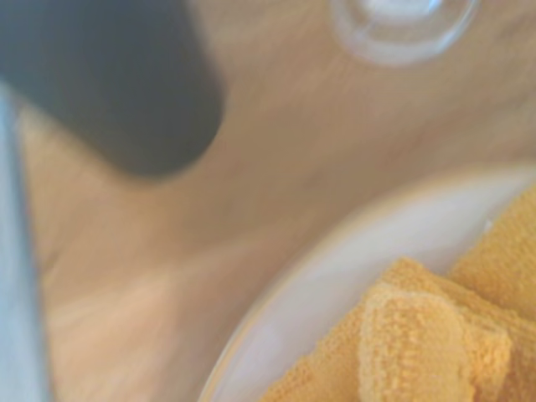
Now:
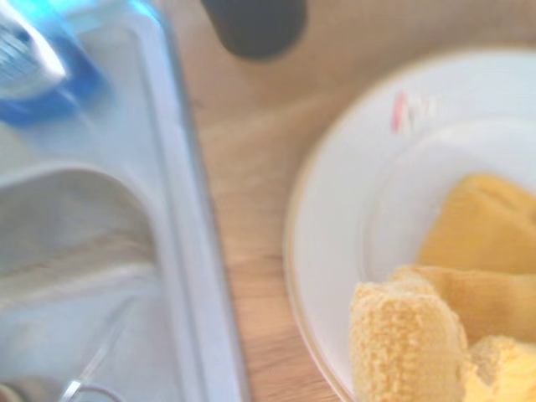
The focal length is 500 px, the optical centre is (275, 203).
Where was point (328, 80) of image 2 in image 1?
[260, 204]
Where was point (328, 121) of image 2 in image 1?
[263, 275]
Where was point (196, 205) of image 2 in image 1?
out of view
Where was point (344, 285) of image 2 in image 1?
out of view
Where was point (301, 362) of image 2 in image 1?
out of view
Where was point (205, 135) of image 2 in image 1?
[65, 304]
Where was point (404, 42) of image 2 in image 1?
[374, 137]
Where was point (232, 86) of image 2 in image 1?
[108, 218]
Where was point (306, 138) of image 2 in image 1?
[228, 306]
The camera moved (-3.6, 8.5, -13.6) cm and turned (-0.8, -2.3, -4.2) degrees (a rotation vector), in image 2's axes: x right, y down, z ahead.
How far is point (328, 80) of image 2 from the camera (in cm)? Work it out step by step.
Same point in image 1: (260, 204)
Lens distortion: small
With the camera's turn undone = (260, 204) rotated by (0.8, 2.3, 4.2) degrees = (280, 197)
Disparity in y = 197 - 80 = 117 px
Pixels from centre = 197 - 203 = -6 px
Depth = (focal length * move down - pixels from centre * move ahead) / disparity = (500 * 8.5 - (-6) * (-13.6)) / 117 = (4250 - 81.6) / 117 = 4168.4 / 117 = 35.6 cm
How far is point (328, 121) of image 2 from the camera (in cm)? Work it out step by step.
Same point in image 1: (263, 275)
Lens distortion: small
With the camera's turn undone = (263, 275) rotated by (0.8, 2.3, 4.2) degrees = (278, 268)
Disparity in y = 268 - 121 = 147 px
Pixels from centre = 268 - 203 = 65 px
Depth = (focal length * move down - pixels from centre * move ahead) / disparity = (500 * 8.5 - 65 * (-13.6)) / 147 = (4250 - (-884)) / 147 = 5134 / 147 = 34.9 cm
